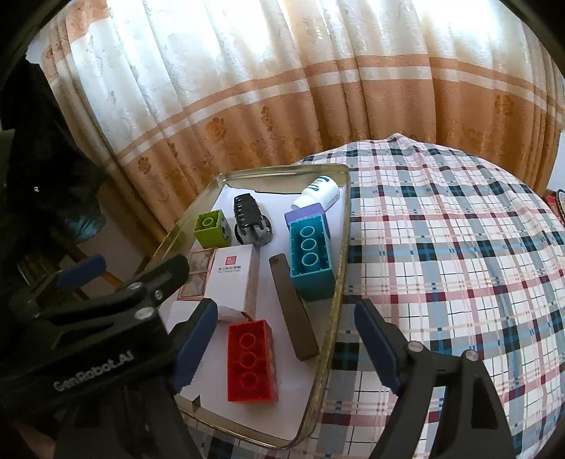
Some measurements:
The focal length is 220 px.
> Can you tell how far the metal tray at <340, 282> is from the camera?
14.6 centimetres.
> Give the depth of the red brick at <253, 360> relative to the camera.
14.0 centimetres.
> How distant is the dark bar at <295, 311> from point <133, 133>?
91.9 centimetres.
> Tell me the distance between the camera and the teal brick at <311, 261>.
17.2 centimetres.
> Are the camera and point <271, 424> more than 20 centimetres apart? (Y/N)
N.
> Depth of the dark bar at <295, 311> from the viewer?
15.8 centimetres.
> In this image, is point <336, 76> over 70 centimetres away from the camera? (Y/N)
N.
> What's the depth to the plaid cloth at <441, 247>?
19.0 centimetres.
